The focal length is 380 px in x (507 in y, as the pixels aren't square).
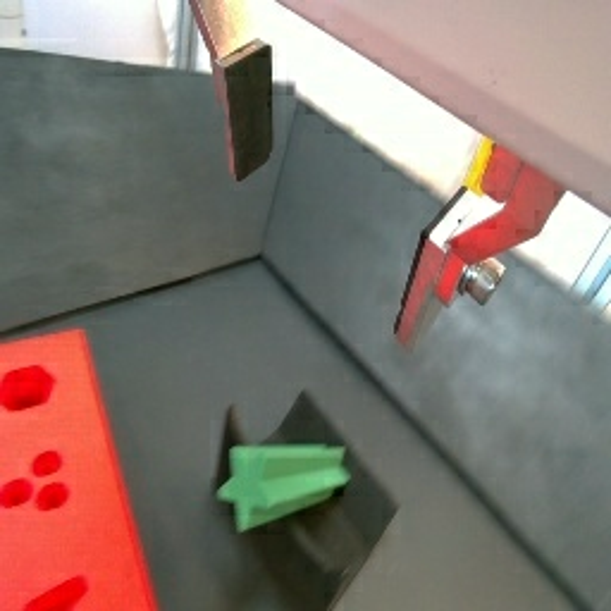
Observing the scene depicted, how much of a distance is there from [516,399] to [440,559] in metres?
0.163

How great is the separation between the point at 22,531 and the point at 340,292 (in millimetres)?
383

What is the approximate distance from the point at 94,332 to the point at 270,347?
0.194m

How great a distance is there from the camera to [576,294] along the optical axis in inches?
16.85

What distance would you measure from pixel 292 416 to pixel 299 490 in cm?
12.9

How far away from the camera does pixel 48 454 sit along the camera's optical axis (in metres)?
0.249

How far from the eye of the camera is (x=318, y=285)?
20.60 inches

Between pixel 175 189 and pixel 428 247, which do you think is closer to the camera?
pixel 428 247

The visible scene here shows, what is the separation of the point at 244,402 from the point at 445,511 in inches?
8.69

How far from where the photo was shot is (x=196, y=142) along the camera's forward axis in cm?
50.4

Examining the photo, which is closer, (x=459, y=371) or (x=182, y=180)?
(x=459, y=371)

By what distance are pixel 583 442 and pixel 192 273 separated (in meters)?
0.466

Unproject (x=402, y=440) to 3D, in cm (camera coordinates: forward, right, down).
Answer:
(42.2, 11.7, 11.2)

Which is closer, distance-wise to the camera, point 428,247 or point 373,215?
point 428,247

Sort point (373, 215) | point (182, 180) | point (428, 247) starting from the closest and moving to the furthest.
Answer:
point (428, 247), point (182, 180), point (373, 215)

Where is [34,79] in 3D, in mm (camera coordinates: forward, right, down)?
(382, -272, -177)

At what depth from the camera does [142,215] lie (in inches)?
17.61

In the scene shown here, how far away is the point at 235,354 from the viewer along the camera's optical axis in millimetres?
432

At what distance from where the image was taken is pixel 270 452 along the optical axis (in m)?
0.221

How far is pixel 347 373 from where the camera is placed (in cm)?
46.7

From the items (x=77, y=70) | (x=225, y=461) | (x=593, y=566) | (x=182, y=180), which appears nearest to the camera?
(x=225, y=461)

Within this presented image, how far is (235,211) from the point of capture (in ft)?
1.770

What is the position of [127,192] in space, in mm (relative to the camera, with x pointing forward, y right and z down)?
(438, -201, -103)
